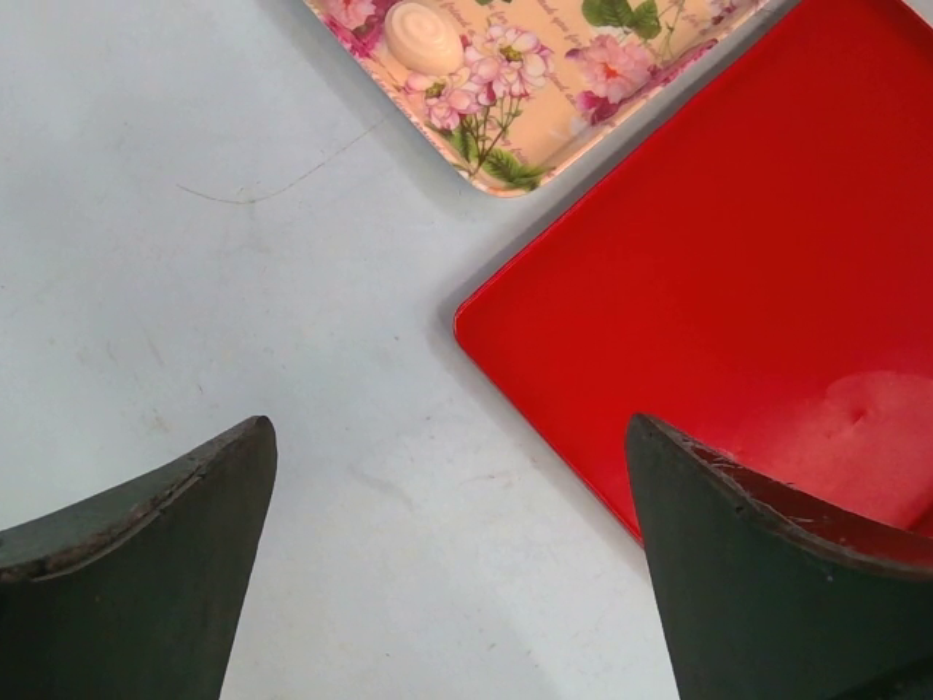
The gap from the gripper tips to the floral tray seen at (x=569, y=59) is around 0.209 m.
